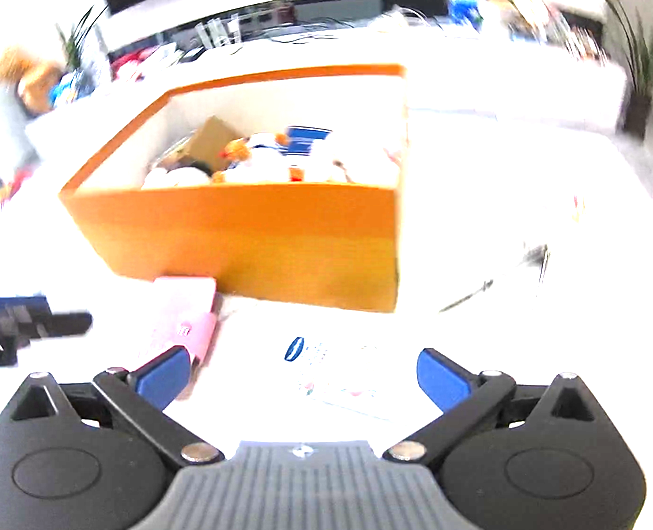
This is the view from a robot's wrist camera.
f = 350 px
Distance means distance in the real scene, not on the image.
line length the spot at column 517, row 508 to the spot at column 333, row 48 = 143.0cm
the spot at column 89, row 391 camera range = 7.3cm
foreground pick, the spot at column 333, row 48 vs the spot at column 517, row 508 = the spot at column 517, row 508
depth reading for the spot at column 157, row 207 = 24.0cm
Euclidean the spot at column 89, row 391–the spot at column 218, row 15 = 178.8cm
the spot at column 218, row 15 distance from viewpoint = 131.0cm
